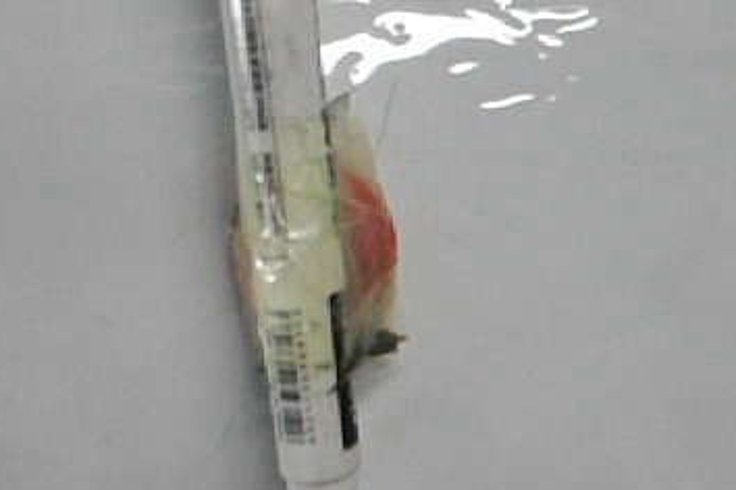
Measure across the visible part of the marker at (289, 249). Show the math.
Physical size ≈ 1.7 cm
Edges: (252, 253), (341, 244)
Apparent size = √((341 - 252)² + (253 - 244)²) = 89 px
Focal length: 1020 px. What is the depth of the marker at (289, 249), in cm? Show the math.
Depth = focal length · physical size / apparent size = 1020 · 1.7 / 89 = 19.5 cm
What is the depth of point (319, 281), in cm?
18.4
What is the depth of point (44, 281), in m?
0.193
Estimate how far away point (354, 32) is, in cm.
19.7
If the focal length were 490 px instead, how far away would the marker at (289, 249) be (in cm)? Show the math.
Depth = focal length · physical size / apparent size = 490 · 1.7 / 89 = 9.4 cm
